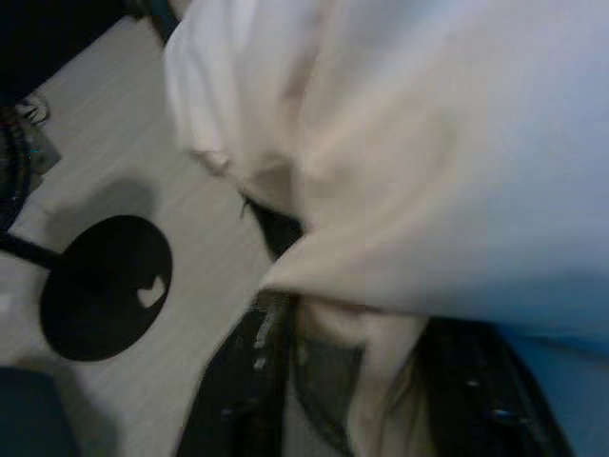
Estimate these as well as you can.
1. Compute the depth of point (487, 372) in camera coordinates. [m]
Somewhere near 0.067 meters.
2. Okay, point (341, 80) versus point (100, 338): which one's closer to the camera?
Point (341, 80) is nearer.
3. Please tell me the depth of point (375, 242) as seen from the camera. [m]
Its depth is about 0.070 meters.
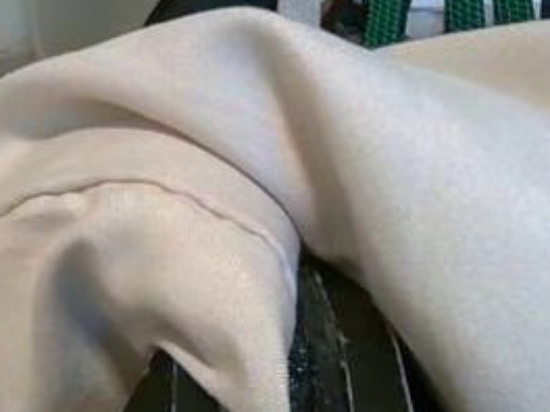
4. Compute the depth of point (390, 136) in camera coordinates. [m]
Somewhere near 0.083 meters.
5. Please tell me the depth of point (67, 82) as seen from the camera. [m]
Its depth is about 0.103 meters.
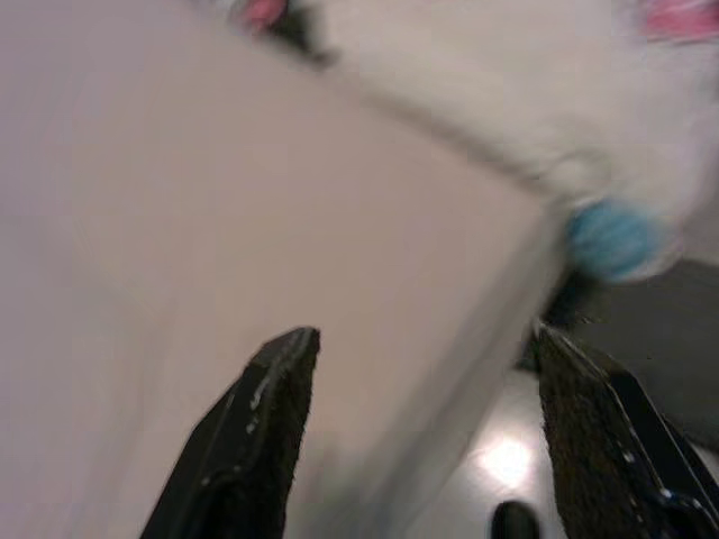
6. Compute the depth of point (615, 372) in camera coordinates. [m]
Somewhere near 0.082 meters.
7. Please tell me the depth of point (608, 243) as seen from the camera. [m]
Its depth is about 0.393 meters.
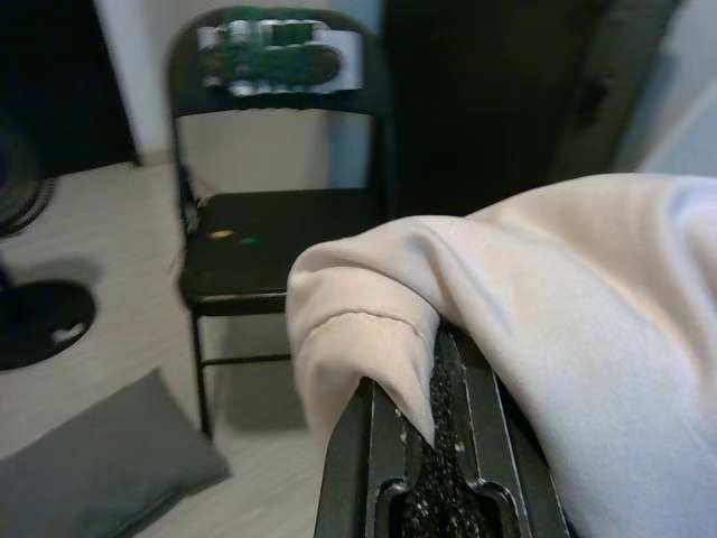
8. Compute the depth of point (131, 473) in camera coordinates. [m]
Somewhere near 0.823 meters.
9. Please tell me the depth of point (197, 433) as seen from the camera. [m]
Its depth is about 0.891 meters.
